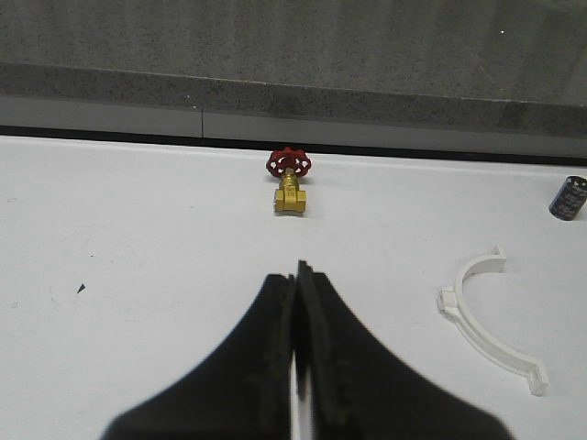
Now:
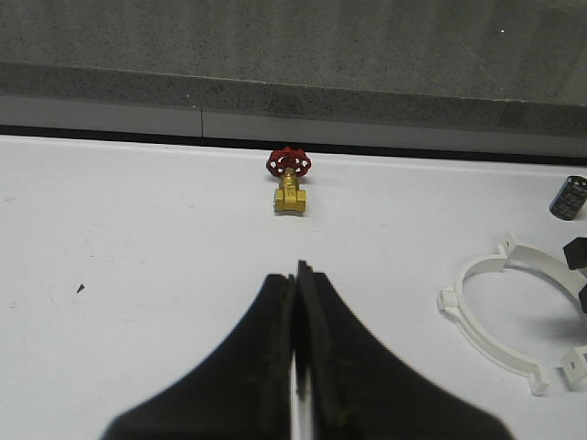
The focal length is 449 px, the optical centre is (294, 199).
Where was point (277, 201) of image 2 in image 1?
[277, 201]
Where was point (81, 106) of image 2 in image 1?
[81, 107]
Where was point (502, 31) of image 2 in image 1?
[502, 32]
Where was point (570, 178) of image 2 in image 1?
[569, 178]
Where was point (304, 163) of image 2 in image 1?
[305, 164]
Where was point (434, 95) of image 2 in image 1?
[434, 96]
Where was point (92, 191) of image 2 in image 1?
[92, 191]
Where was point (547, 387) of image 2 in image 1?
[546, 386]
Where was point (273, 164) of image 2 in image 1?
[273, 165]
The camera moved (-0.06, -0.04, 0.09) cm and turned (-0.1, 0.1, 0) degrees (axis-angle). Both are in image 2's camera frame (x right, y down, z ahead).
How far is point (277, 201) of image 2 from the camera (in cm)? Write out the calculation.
Same point in image 1: (277, 201)
Lens distortion: small
Without the rotation = (277, 201) rotated by (0.1, -0.1, 0) degrees = (276, 200)
Disparity in x = 276 − 277 = -1 px, too small to triangulate
Estimated depth ≈ 48.1 cm
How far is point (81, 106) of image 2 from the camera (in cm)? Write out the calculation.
Same point in image 1: (81, 107)
Lens distortion: small
Without the rotation = (81, 107) rotated by (0.1, -0.1, 0) degrees = (80, 106)
Disparity in x = 80 − 81 = -1 px, too small to triangulate
Estimated depth ≈ 54.2 cm
